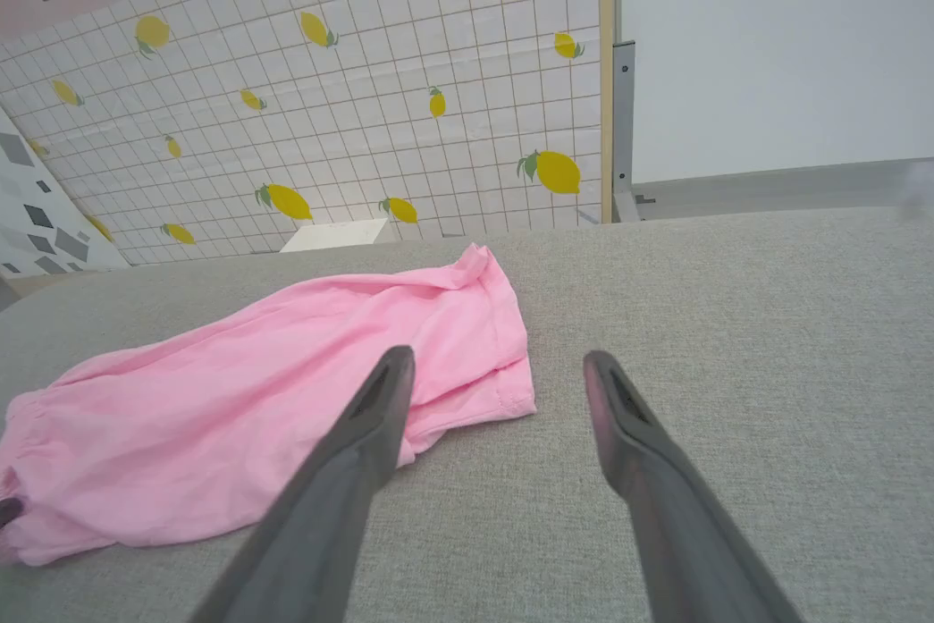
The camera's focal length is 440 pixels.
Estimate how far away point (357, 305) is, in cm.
31.0
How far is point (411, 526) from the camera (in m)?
0.204
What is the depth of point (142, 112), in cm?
87.4
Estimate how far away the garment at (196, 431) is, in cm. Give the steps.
Actual size ≈ 29.2 cm
Opposite edges: (18, 496), (519, 314)
Size in the image = √((519 − 18)² + (496 − 314)²) = 533 px
Depth = focal length × actual size ÷ size in the image = 440 × 29.2 ÷ 533 = 24.1 cm
